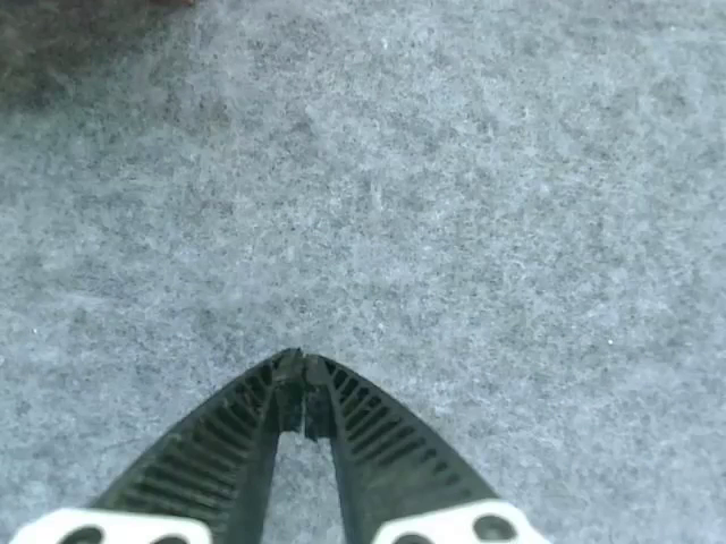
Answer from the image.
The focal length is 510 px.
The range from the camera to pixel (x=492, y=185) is 144mm.
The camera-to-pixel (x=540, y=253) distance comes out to 141mm.
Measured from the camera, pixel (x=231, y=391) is 106mm away.
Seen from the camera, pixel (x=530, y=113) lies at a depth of 147mm.
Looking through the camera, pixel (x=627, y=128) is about 146mm away.
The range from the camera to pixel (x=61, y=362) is 136mm.
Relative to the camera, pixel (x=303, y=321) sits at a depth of 137mm.
